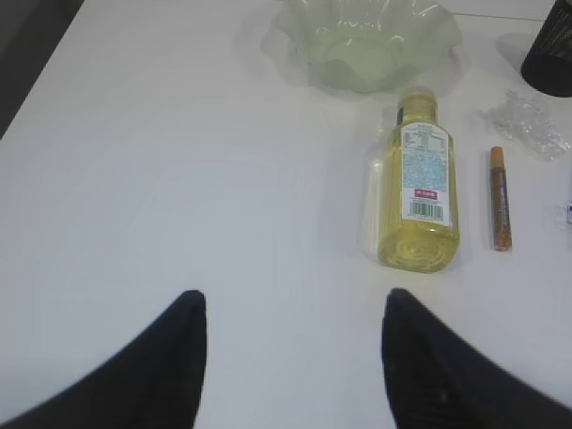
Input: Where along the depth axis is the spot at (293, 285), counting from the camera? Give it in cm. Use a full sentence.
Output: Looking through the camera, the spot at (293, 285) is about 39.0 centimetres away.
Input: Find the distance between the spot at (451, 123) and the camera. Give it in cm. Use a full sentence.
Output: Along the camera's viewing axis, the spot at (451, 123) is 52.3 centimetres out.
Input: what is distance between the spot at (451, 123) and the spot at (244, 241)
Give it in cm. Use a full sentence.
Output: The spot at (451, 123) and the spot at (244, 241) sit about 28.0 centimetres from each other.
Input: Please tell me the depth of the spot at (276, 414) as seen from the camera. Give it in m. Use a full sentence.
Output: The distance between the lens and the spot at (276, 414) is 0.330 metres.
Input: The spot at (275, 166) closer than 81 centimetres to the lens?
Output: Yes.
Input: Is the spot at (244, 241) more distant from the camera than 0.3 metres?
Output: Yes.
